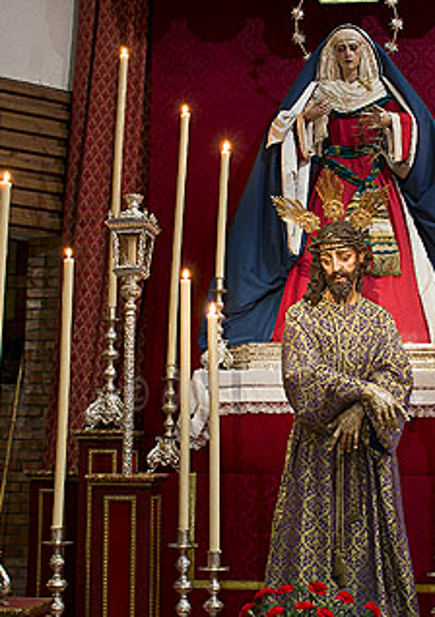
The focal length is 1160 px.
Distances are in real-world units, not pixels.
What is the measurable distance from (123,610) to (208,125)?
3.20 metres

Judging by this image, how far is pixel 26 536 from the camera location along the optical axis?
260 inches

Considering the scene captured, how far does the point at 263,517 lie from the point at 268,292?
1.40 m

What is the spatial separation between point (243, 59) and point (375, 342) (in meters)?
2.97

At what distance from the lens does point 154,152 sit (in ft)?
21.7

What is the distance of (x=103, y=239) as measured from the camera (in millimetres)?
6488

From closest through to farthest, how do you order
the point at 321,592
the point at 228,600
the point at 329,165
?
the point at 321,592, the point at 228,600, the point at 329,165

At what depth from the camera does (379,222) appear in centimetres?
571

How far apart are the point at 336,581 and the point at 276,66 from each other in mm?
3397

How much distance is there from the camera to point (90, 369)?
6398mm

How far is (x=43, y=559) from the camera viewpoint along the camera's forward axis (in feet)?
16.9

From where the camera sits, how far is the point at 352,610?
12.3 ft

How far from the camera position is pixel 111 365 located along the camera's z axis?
5.10 meters

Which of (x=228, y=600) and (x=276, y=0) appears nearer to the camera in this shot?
(x=228, y=600)

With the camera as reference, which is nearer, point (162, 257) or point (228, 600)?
point (228, 600)

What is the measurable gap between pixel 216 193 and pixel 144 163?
0.45m

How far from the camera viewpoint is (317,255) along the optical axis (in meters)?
4.30

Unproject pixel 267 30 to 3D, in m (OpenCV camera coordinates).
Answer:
(0.29, -1.59, 6.64)

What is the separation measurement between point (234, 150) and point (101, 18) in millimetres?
1105

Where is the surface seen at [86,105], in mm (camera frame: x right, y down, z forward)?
(-739, -1151, 6701)

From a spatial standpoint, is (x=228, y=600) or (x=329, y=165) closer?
(x=228, y=600)

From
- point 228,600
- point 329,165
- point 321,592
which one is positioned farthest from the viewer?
point 329,165

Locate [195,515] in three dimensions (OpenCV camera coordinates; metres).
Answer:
(-0.09, 0.84, 4.69)
